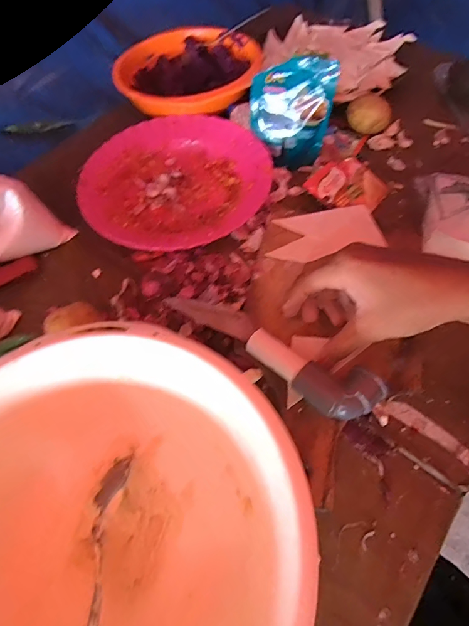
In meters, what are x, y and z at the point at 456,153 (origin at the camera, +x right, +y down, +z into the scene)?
(0.285, -0.205, 0.501)

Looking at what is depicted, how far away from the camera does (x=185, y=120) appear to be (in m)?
0.50

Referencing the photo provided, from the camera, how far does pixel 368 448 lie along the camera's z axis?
0.32 m

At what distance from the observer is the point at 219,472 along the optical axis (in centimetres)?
29.6

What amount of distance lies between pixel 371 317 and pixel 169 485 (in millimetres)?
198

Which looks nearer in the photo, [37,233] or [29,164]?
[37,233]

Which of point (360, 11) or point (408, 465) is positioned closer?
point (408, 465)

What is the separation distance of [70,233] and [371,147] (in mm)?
390

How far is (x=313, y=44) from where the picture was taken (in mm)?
570

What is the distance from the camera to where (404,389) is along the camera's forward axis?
33.7 centimetres

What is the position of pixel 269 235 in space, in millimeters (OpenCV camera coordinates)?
(38, -84, 421)

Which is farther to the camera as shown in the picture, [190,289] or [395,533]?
[190,289]

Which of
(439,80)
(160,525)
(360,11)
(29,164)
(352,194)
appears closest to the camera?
(160,525)

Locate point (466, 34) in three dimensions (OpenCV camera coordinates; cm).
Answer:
(71.9, -86.3, 120.7)

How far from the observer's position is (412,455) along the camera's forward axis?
313 mm

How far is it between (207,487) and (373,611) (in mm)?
138

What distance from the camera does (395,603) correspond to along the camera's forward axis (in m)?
0.27

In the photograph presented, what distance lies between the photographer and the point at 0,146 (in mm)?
673

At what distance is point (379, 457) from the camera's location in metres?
0.31

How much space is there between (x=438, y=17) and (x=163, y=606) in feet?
5.21

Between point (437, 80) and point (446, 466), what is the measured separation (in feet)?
1.77

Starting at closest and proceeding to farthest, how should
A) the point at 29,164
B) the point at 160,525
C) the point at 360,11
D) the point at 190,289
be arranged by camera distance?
the point at 160,525 → the point at 190,289 → the point at 29,164 → the point at 360,11

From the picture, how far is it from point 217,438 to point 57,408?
0.12 meters
